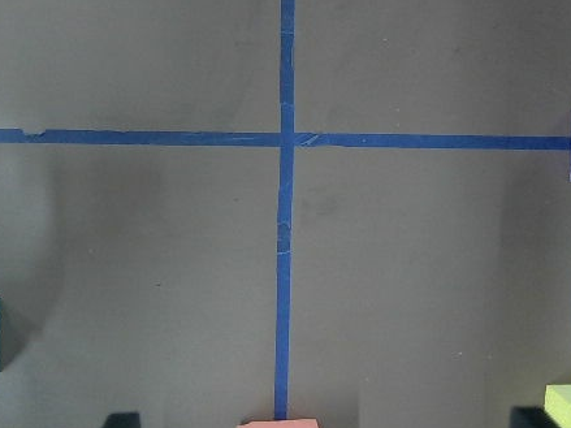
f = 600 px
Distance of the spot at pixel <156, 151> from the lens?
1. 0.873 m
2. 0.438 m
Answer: 2
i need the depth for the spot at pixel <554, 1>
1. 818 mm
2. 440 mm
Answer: 2
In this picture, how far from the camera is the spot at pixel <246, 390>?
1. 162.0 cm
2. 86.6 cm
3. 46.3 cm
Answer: 3
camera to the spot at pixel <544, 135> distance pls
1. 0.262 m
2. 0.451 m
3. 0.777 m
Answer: 2
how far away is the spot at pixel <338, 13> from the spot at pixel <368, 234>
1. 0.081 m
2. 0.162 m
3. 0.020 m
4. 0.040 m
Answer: 2
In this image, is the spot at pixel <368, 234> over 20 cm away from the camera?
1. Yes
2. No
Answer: 1
